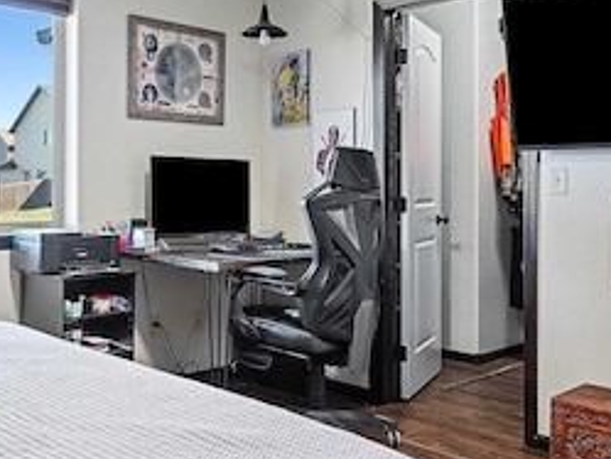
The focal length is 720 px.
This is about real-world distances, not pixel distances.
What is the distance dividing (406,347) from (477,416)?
0.49 m

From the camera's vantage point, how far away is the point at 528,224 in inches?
143

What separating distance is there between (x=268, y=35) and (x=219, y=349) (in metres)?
1.89

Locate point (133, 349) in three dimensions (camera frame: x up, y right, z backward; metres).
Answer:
(-0.63, -0.92, -3.74)

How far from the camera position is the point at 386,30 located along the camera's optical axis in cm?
414

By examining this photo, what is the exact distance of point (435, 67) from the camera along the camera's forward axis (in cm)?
476

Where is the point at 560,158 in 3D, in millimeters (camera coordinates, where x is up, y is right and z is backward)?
(330, 1106, -3525)

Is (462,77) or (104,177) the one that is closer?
(104,177)

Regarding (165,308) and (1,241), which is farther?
(165,308)

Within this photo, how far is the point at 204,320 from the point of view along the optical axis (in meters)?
4.31

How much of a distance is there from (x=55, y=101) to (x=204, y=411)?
8.31 feet

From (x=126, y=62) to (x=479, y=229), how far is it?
109 inches

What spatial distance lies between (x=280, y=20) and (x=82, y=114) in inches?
62.7

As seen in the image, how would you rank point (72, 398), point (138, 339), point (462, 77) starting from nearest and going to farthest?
point (72, 398)
point (138, 339)
point (462, 77)

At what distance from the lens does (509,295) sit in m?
5.66

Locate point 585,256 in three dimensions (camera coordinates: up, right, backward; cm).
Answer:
(-11, 119, -349)

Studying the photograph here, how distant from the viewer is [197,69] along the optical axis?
14.0 ft

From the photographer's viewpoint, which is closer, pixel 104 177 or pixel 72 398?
pixel 72 398

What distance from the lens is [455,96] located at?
5.29 m

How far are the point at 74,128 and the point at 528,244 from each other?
230cm

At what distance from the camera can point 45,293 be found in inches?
129

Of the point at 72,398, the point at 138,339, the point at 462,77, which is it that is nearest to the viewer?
the point at 72,398

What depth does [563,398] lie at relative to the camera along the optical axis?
10.4 ft
